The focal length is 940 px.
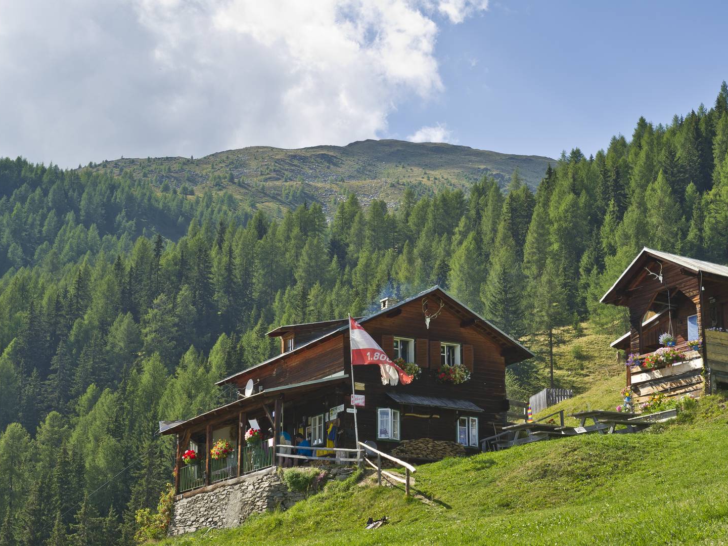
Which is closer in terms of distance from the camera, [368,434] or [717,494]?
[717,494]

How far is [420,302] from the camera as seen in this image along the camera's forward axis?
43247 mm

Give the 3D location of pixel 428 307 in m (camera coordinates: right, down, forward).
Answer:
(2.99, 1.58, 43.45)

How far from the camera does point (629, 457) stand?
2897 centimetres

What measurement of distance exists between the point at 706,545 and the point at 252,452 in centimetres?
2612

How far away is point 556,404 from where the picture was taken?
60594 mm

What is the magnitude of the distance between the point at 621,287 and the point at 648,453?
50.1 feet

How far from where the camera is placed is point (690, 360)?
38513 millimetres

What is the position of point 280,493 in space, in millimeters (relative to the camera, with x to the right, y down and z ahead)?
(-3097, 8164, 35007)

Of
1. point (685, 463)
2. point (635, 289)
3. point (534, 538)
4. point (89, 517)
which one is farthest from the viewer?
point (89, 517)

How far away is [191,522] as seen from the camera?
1579 inches

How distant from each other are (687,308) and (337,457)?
1721 centimetres

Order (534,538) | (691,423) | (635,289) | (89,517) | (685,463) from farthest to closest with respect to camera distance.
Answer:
1. (89,517)
2. (635,289)
3. (691,423)
4. (685,463)
5. (534,538)

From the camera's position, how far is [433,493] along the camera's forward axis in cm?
2894

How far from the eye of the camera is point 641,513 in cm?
1976

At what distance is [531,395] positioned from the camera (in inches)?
2858

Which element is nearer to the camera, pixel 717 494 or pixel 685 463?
pixel 717 494

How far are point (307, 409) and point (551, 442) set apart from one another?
539 inches

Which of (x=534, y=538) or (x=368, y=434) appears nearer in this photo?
(x=534, y=538)

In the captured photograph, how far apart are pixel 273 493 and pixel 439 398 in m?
10.1

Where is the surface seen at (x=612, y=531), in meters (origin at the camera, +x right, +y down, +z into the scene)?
(4.98, 5.19, 18.69)

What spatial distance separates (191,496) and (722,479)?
24.8 meters

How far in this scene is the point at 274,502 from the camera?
3476 centimetres
